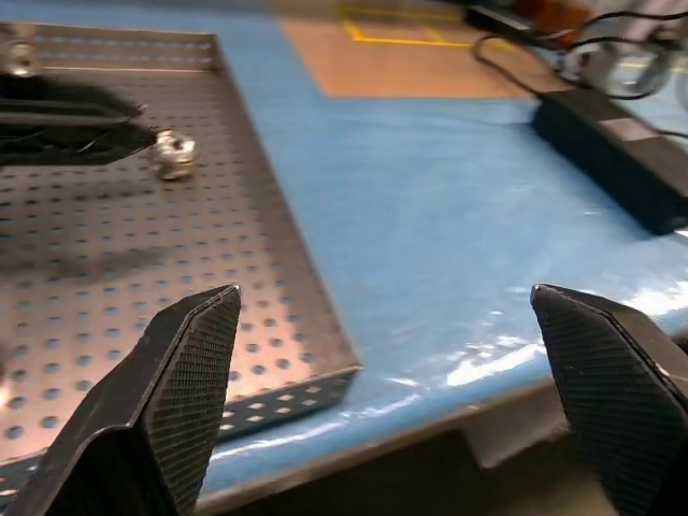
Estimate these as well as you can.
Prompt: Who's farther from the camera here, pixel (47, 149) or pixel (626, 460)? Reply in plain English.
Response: Between pixel (47, 149) and pixel (626, 460), the object deeper in the scene is pixel (47, 149).

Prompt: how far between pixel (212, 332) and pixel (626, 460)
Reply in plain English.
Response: From pixel (212, 332) to pixel (626, 460) it is 3.0 inches.

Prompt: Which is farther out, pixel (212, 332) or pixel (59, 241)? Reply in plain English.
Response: Out of pixel (212, 332) and pixel (59, 241), the one further from the camera is pixel (59, 241).

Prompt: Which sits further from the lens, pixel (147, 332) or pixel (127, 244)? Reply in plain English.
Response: Between pixel (127, 244) and pixel (147, 332), the one lying at greater depth is pixel (127, 244).

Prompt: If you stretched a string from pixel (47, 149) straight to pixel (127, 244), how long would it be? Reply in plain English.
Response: Pixel (47, 149) and pixel (127, 244) sit about 3.0 inches from each other.

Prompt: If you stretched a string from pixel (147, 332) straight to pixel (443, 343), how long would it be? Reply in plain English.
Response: Measured in 3D, the distance from pixel (147, 332) to pixel (443, 343) is 9.3 inches.

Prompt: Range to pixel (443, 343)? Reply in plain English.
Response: In this image, the depth of pixel (443, 343) is roughly 11.0 inches.

